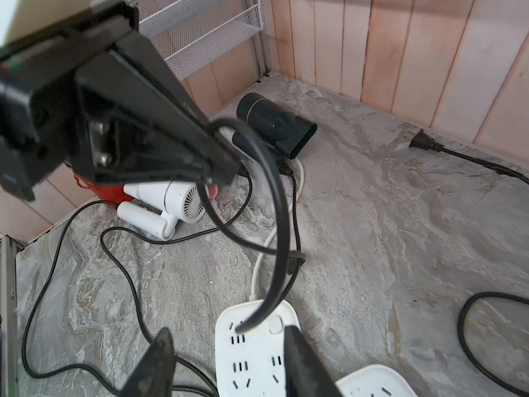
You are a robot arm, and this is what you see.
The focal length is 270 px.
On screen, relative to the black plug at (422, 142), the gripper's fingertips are lower.
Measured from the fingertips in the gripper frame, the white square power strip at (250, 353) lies 20 mm right, 192 mm down and 124 mm forward.
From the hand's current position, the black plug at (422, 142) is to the right.
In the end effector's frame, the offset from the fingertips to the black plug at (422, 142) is 291 mm right, 38 mm down and 340 mm forward.
